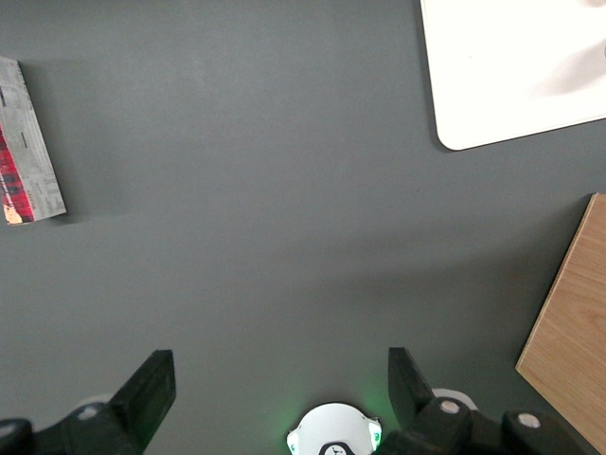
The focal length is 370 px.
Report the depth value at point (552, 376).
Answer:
I'd estimate 60 cm.
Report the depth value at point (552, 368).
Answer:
I'd estimate 61 cm.
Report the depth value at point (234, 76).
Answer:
I'd estimate 57 cm.
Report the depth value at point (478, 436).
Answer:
I'd estimate 10 cm.
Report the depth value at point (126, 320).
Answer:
I'd estimate 66 cm.
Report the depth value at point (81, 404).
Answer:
I'd estimate 70 cm.
